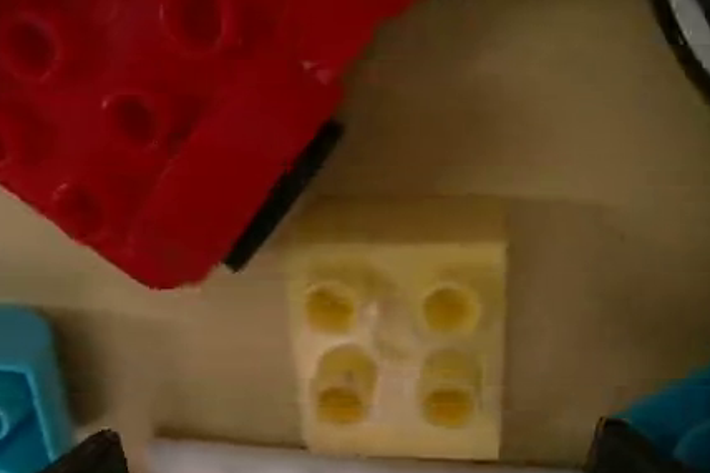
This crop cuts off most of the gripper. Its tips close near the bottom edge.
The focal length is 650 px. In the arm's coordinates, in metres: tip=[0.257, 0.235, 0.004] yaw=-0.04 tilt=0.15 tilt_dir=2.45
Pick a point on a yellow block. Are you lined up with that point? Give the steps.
Yellow block: pixel (398, 327)
Where the gripper would land: (361, 434)
Offset right in the image ≈ 0.005 m
Offset up in the image ≈ 0.019 m
Image right, in the arm's axes = (cos(yaw), sin(yaw)) = (cos(-0.04), sin(-0.04)) = (0.999, -0.040)
Image up, in the arm's axes = (-sin(yaw), cos(yaw)) = (0.040, 0.999)
Move = offset right × image right + offset up × image up = 0.005 × (0.999, -0.040) + 0.019 × (0.040, 0.999) = (0.006, 0.019) m
New position = tip + move = (0.257, 0.235) + (0.006, 0.019) = (0.263, 0.254) m
Distance to move = √(0.006² + 0.019²) = 0.01992 m
Lined up (within 0.02 m)? 0.01992 < 0.02, so yes
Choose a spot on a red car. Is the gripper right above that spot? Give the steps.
Red car: pixel (193, 37)
Where the gripper would land: (361, 434)
Offset right in the image ≈ -0.020 m
Offset up in the image ≈ 0.059 m
Image right, in the arm's axes = (cos(yaw), sin(yaw)) = (cos(-0.04), sin(-0.04)) = (0.999, -0.040)
Image up, in the arm's axes = (-sin(yaw), cos(yaw)) = (0.040, 0.999)
Move = offset right × image right + offset up × image up = -0.020 × (0.999, -0.040) + 0.059 × (0.040, 0.999) = (-0.018, 0.060) m
New position = tip + move = (0.257, 0.235) + (-0.018, 0.060) = (0.239, 0.295) m
Distance to move = √((-0.018)² + 0.060²) = 0.063 m
Lined up (within 0.02 m)? 0.063 ≥ 0.02, so no
